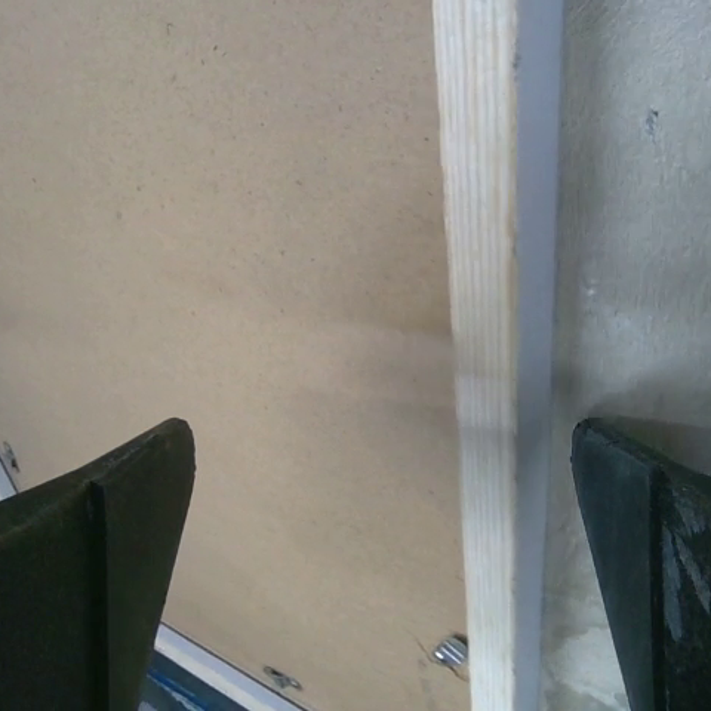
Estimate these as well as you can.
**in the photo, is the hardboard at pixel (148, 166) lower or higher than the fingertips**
higher

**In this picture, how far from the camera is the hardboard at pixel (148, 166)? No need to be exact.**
19 cm

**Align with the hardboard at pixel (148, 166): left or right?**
left

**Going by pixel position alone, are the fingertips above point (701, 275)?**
no

